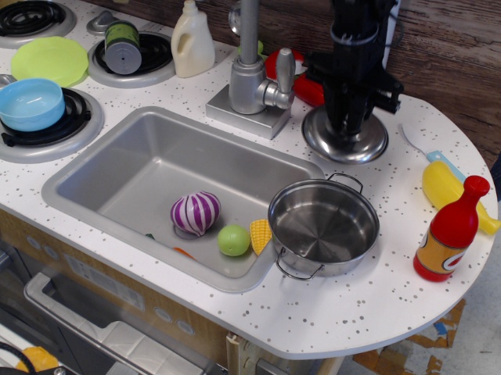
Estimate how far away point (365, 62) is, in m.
0.420
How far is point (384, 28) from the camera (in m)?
0.419
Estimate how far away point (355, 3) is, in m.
0.374
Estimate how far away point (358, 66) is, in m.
0.416
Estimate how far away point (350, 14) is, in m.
0.384
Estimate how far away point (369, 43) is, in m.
0.396
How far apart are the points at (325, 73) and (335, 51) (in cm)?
4.9
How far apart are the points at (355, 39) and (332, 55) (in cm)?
6.2
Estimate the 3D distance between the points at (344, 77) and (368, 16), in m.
0.066
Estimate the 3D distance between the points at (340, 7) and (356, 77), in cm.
6.7
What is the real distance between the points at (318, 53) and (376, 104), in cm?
7.5
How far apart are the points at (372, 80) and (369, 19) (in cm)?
6.1
